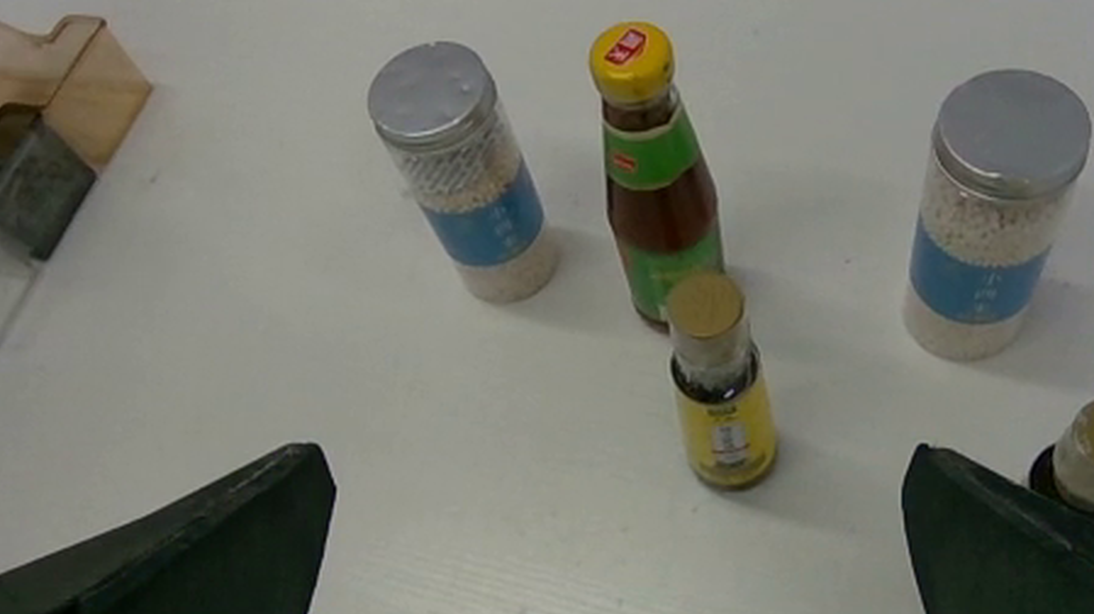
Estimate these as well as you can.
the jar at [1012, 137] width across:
5.4 cm
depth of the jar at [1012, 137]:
36.8 cm
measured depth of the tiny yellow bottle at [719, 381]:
37.5 cm
